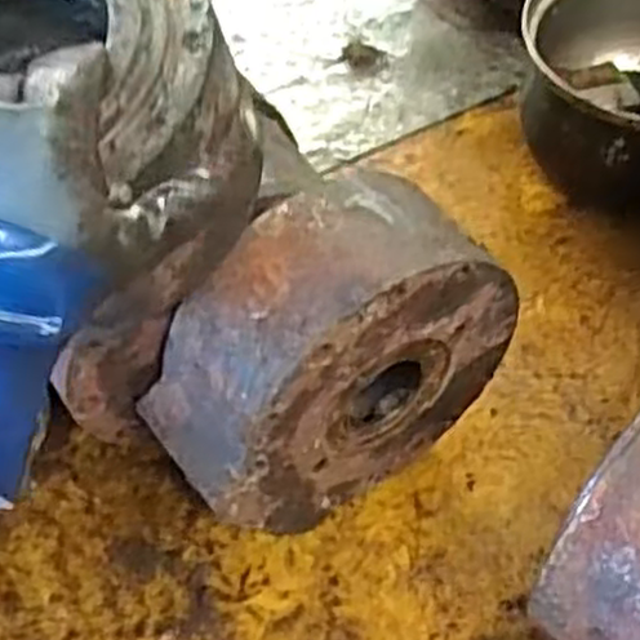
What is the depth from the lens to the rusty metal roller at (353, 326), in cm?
63.1
